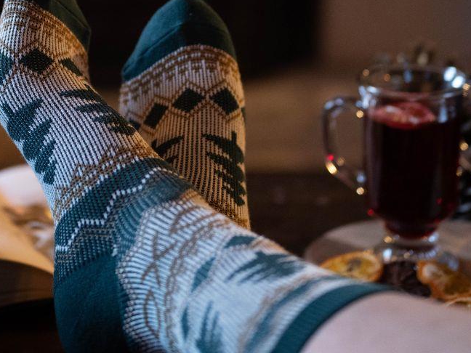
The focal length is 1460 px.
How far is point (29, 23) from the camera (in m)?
1.092
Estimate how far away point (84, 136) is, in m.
0.987
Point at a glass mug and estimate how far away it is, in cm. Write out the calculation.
Pixel: (405, 152)
Edges: (400, 64), (410, 259)
Size in pixels = sqrt((410 - 400)^2 + (259 - 64)^2) = 195 px
Real size: about 13.8 cm
Depth = focal length * real size / size in pixels = 1460 * 13.8 / 195 = 103.3 cm
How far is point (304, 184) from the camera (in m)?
1.204
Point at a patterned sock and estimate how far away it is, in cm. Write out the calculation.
Pixel: (192, 101)
Edges: (164, 6), (237, 223)
Size in pixels = sqrt((237 - 164)^2 + (223 - 6)^2) = 229 px
Real size: about 17.9 cm
Depth = focal length * real size / size in pixels = 1460 * 17.9 / 229 = 114.1 cm
